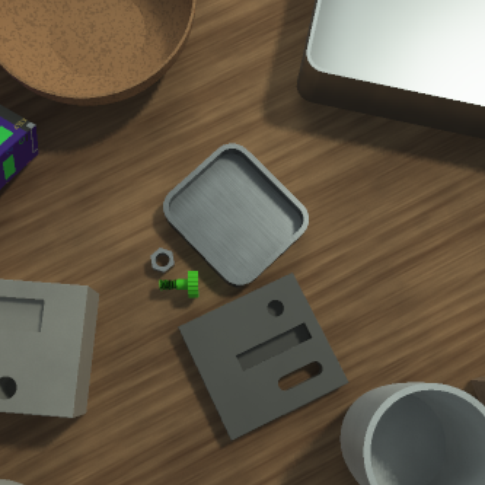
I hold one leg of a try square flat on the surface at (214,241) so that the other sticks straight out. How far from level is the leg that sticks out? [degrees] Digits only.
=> 90
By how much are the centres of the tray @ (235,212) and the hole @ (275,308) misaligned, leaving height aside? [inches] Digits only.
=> 3.0
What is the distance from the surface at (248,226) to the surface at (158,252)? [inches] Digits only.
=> 2.8
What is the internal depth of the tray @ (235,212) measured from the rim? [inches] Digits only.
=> 0.4
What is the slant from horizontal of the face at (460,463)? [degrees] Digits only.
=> 86
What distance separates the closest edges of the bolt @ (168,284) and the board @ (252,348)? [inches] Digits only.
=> 0.5
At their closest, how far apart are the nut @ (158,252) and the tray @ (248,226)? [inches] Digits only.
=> 0.5
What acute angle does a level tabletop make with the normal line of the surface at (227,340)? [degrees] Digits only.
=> 90
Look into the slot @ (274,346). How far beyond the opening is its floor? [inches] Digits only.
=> 0.4
